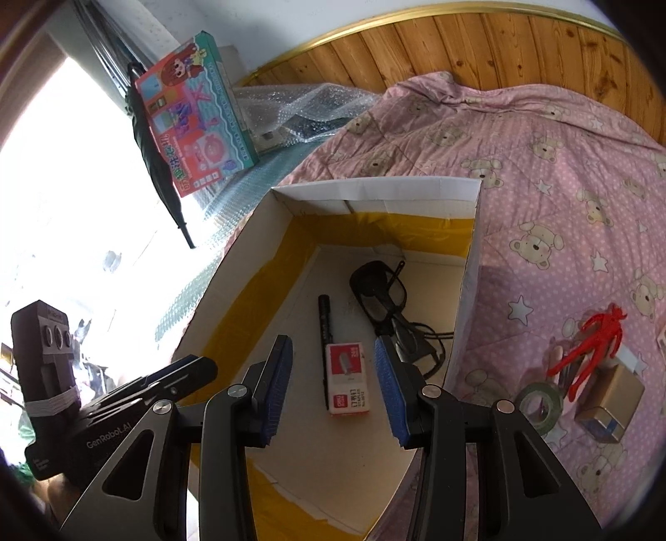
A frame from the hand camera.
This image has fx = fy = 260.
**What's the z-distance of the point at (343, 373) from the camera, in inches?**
around 9.0 inches

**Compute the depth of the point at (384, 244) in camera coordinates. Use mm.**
around 279 millimetres

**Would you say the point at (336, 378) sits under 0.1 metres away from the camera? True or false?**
false

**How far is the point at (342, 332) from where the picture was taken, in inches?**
around 11.0 inches

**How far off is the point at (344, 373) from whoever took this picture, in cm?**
around 23.0 centimetres

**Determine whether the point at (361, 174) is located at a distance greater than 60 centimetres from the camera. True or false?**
false

